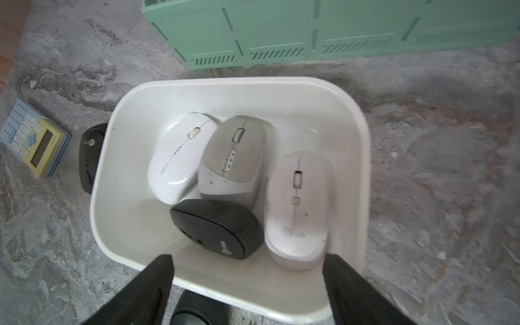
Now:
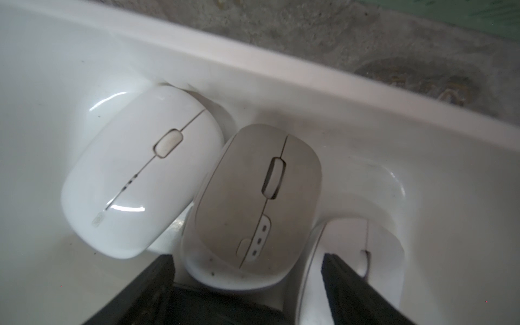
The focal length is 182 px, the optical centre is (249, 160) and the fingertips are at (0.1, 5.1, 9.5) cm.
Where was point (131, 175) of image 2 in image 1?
[178, 147]
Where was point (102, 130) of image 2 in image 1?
[167, 135]
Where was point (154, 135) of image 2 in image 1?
[188, 130]
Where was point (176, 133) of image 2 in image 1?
[197, 128]
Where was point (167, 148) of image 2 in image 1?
[193, 134]
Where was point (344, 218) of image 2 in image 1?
[287, 158]
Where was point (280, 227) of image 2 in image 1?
[241, 154]
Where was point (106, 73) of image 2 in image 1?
[172, 113]
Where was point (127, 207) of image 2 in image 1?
[175, 161]
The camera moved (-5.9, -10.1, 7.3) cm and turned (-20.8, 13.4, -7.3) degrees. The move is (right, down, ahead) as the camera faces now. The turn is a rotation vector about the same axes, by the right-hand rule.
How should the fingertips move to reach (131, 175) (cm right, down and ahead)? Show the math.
In image 1: (178, 147)
Lens distortion: small
With the camera's turn undone = (178, 147) rotated by (20.8, -13.4, 7.3) degrees = (118, 53)
Shift in y = 53 - 175 = -122 px
Pixels from centre = 53 - 160 = -107 px
Depth = (focal length * move down - pixels from centre * move ahead) / shift = (182 * (-10.1) - (-107) * 7.3) / (-122) = (-1838.2 - (-781.1)) / (-122) = -1057.1 / (-122) = 8.7 cm
Right of the camera = (x - centre x) * depth / focal length = (131 - 249) * 8.7 / 182 = -5.6 cm
Down from the camera = (y - centre y) * depth / focal length = (175 - 160) * 8.7 / 182 = 0.7 cm
Offset = (right, down, depth) - fingertips = (-5.6, 0.7, 8.7) - (0.1, 5.1, 9.5) = (-5.7, -4.4, -0.8) cm
Between the fingers? no
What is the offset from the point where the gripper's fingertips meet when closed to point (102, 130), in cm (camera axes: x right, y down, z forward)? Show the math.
In image 1: (167, 135)
Lens distortion: small
With the camera's turn undone = (167, 135) rotated by (20.8, -13.4, 7.3) degrees = (100, 31)
Shift in y = 31 - 130 = -99 px
Pixels from centre = 31 - 160 = -129 px
Depth = (focal length * move down - pixels from centre * move ahead) / shift = (182 * (-10.1) - (-129) * 7.3) / (-99) = (-1838.2 - (-941.7)) / (-99) = -896.5 / (-99) = 9.1 cm
Right of the camera = (x - centre x) * depth / focal length = (102 - 249) * 9.1 / 182 = -7.4 cm
Down from the camera = (y - centre y) * depth / focal length = (130 - 160) * 9.1 / 182 = -1.5 cm
Offset = (right, down, depth) - fingertips = (-7.4, -1.5, 9.1) - (0.1, 5.1, 9.5) = (-7.5, -6.6, -0.4) cm
Between the fingers? no
